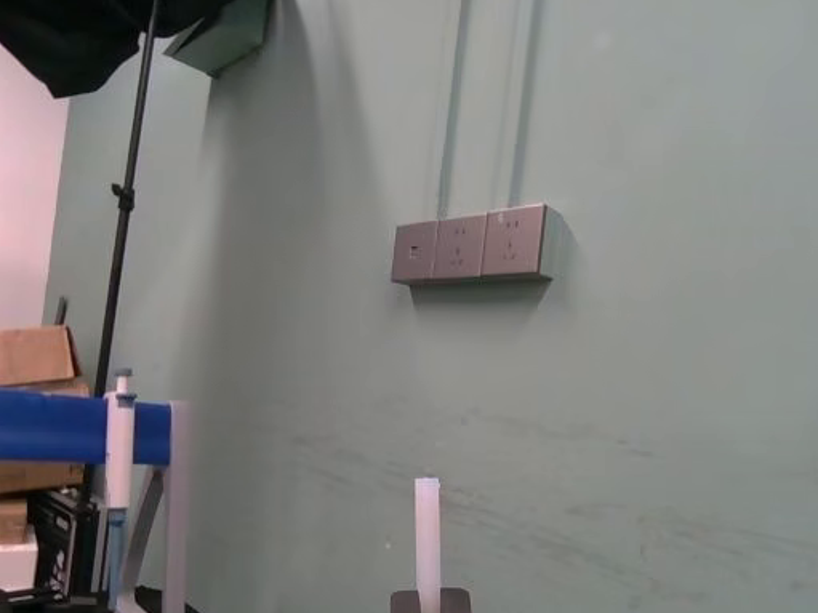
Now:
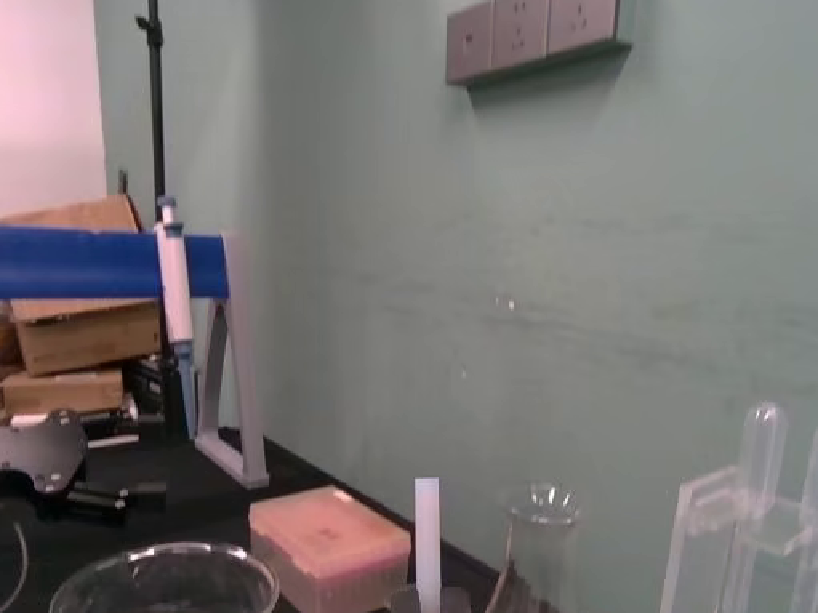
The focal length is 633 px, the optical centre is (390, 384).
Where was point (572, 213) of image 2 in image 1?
[497, 410]
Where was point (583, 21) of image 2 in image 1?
[512, 254]
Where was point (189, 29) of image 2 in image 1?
[155, 188]
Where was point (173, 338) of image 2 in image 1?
[109, 505]
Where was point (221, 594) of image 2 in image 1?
out of view
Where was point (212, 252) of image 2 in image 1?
[159, 419]
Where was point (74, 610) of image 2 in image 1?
out of view
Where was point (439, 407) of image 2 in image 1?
[361, 577]
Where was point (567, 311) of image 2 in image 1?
[489, 498]
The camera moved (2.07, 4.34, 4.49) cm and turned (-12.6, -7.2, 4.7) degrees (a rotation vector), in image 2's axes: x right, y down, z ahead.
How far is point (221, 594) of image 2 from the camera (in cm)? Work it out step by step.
In image 1: out of view, so can't triangulate
Depth ≈ 31.6 cm
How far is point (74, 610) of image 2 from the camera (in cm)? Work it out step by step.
In image 1: out of view, so can't triangulate
Depth ≈ 26.9 cm
